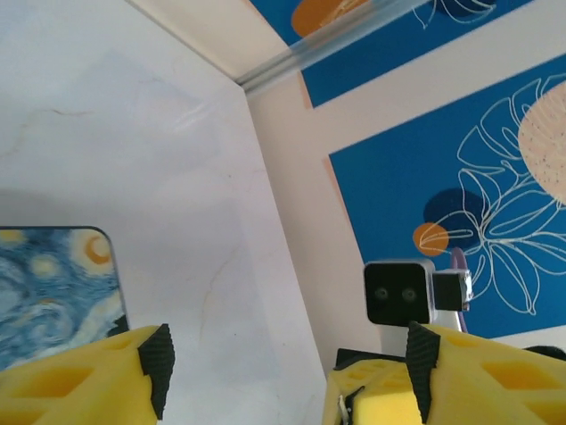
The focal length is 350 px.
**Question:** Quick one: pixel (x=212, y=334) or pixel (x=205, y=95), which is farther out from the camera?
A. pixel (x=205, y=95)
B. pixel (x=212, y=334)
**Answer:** A

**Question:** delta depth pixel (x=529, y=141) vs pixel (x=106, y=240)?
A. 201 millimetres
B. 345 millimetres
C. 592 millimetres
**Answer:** B

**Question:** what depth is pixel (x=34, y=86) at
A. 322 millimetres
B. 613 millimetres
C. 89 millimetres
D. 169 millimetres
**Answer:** A

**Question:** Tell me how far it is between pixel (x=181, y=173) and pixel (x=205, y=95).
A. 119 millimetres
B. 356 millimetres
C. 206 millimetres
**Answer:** C

